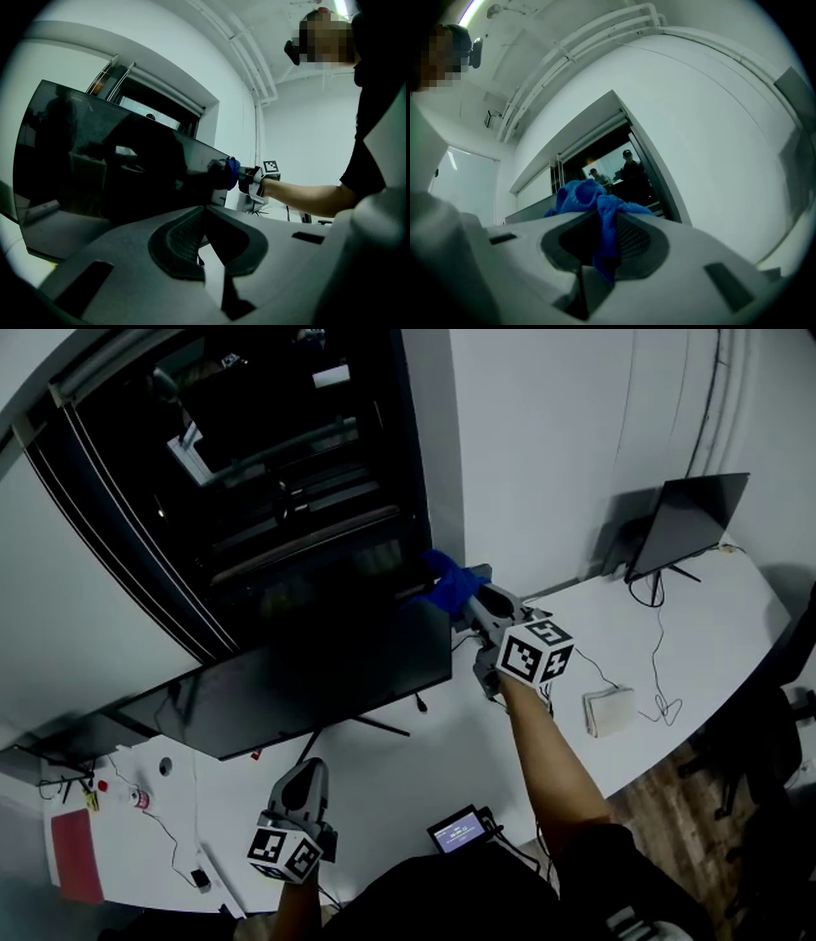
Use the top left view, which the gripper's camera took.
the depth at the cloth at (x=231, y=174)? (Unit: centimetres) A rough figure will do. Close to 37 cm.
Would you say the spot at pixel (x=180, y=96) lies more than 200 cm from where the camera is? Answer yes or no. no
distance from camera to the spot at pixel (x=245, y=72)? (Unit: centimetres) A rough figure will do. The camera is 118 cm from the spot at pixel (x=245, y=72).
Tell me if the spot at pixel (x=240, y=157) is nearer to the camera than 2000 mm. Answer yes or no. yes
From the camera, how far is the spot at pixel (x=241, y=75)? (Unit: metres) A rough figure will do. 1.26 m.
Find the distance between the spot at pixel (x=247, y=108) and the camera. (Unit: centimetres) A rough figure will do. 131 cm or so.
